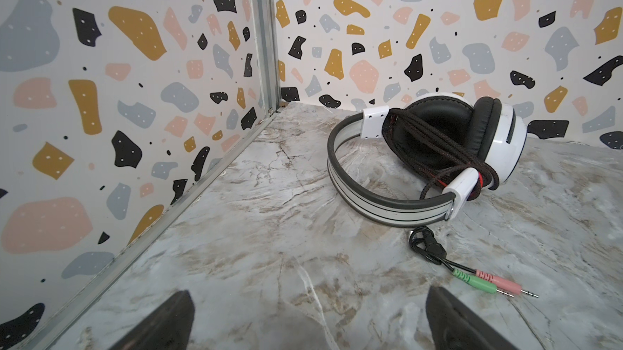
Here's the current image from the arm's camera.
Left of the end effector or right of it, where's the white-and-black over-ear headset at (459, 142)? That's right.
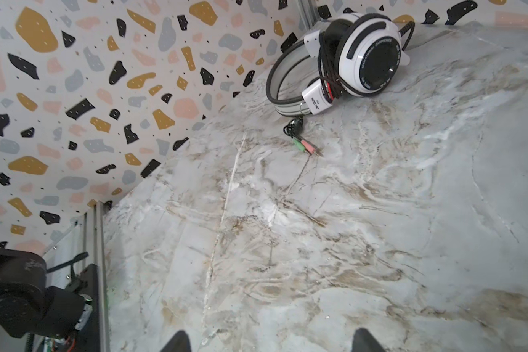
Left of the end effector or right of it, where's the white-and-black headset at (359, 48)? That's right.
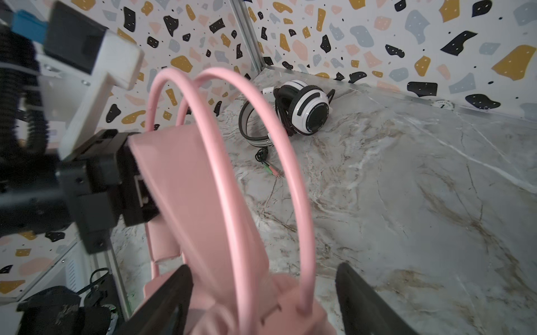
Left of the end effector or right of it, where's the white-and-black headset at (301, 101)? That's right.
